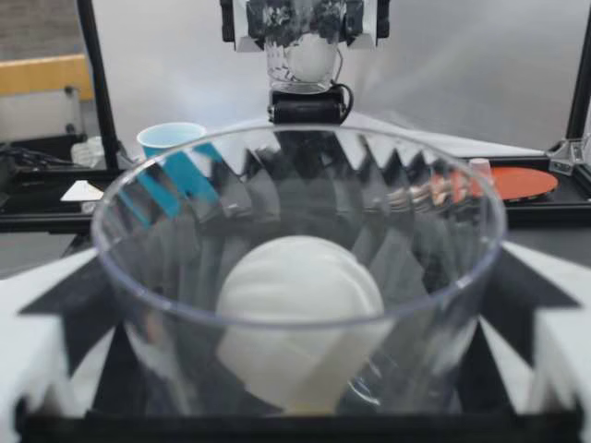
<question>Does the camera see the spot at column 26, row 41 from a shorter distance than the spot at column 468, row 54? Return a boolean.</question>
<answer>False</answer>
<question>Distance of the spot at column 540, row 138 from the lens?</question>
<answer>Its depth is about 1034mm.</answer>
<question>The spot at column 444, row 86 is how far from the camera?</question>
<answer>Roughly 1035mm.</answer>
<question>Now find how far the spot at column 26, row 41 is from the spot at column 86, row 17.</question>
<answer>4659mm or so.</answer>
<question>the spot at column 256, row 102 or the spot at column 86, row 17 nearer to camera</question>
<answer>It looks like the spot at column 86, row 17 is nearer.</answer>
